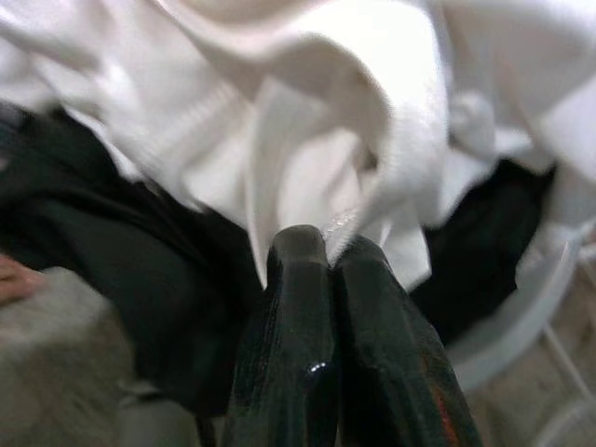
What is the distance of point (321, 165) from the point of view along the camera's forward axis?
0.114 meters

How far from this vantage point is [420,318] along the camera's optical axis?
6.4 cm

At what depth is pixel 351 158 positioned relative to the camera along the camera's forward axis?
0.363 feet

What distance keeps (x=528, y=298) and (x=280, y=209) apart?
0.190 metres

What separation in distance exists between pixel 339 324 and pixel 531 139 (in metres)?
0.116

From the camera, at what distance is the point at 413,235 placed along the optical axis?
0.421 ft

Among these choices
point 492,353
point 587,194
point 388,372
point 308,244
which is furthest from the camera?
point 492,353

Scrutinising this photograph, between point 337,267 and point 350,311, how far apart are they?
0.041 ft

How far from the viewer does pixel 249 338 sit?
2.44 inches

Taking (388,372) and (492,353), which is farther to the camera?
(492,353)

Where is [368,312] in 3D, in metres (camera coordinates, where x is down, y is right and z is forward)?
(0.015, 0.011, 0.063)

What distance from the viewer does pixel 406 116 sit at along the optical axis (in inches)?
2.72

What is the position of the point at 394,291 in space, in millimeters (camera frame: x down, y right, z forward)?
(12, 17, 67)

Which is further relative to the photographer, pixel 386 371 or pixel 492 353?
pixel 492 353

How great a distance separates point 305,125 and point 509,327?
18.9cm

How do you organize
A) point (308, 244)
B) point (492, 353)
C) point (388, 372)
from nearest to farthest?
point (388, 372), point (308, 244), point (492, 353)

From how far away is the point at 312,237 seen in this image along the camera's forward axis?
80 millimetres

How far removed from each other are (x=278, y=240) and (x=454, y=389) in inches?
1.71

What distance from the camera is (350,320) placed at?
62 millimetres

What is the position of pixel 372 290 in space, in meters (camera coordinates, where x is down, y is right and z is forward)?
(0.012, 0.013, 0.067)

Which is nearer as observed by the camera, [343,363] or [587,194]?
[343,363]

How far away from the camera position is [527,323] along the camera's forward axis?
0.222 meters
